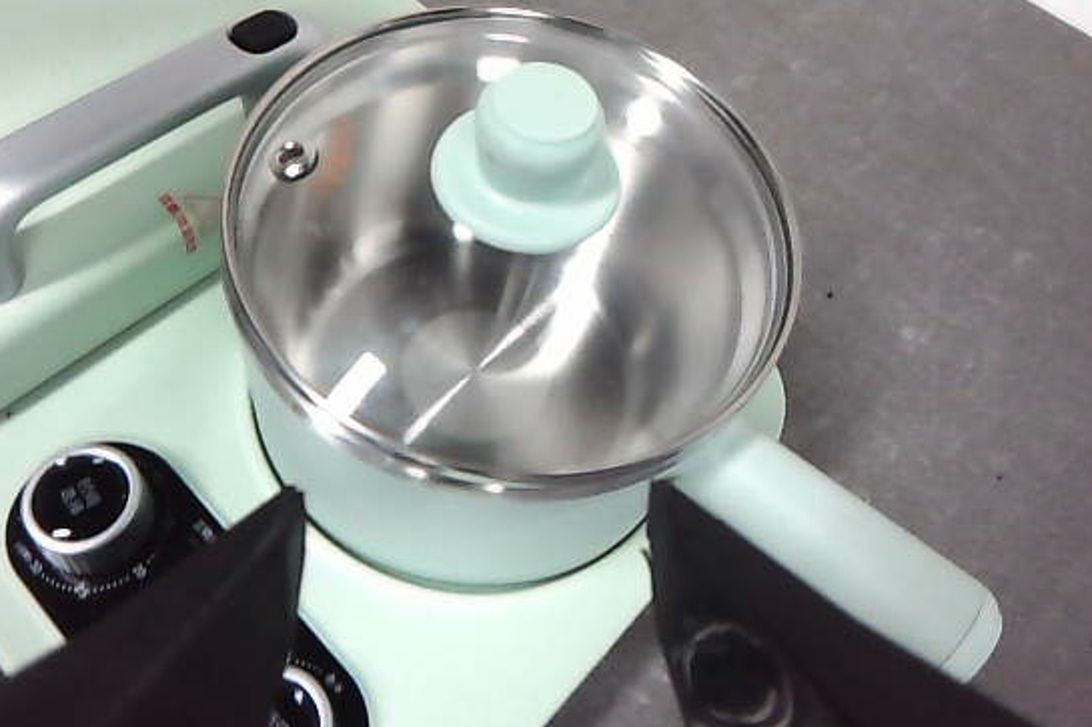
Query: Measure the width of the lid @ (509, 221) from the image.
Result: about 15.3 centimetres
